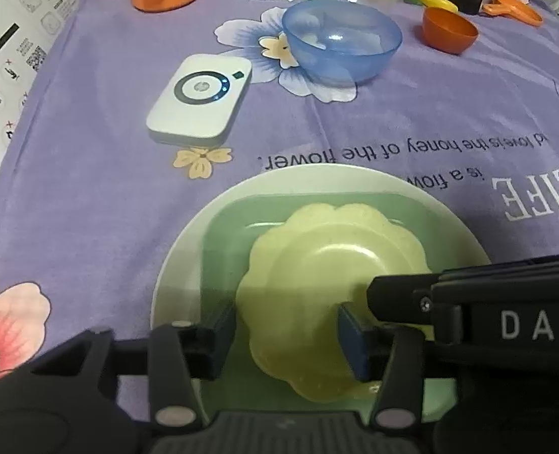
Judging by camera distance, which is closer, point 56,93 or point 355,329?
point 355,329

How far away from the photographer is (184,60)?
0.293 meters

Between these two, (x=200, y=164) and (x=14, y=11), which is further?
(x=14, y=11)

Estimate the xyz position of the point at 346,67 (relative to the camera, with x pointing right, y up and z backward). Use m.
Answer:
(0.053, 0.126, -0.274)

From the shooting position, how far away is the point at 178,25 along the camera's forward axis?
35.1 cm

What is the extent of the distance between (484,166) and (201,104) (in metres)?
0.224

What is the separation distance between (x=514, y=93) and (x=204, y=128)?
12.60 inches

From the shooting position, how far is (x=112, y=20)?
357mm

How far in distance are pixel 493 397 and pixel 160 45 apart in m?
0.381

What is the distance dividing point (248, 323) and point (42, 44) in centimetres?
44.3

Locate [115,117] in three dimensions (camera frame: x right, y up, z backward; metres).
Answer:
(-0.133, 0.088, -0.274)

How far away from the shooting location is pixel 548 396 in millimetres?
57

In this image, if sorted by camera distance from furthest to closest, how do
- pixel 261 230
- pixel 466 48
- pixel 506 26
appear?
pixel 506 26, pixel 466 48, pixel 261 230

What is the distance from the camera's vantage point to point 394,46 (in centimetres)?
28.6

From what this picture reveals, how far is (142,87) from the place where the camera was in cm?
29.4

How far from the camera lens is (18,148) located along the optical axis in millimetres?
263

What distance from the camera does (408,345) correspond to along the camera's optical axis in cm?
9.0

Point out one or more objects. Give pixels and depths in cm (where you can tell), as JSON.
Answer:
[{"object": "pale yellow scalloped bowl", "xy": [321, 258], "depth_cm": 16.8}, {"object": "dark ring", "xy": [200, 101]}, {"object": "small orange bowl", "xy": [449, 30]}, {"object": "white round plate", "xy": [185, 267], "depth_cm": 19.1}, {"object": "green square plate", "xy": [230, 227], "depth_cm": 20.8}, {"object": "blue translucent bowl", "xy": [342, 41], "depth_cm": 34.4}]
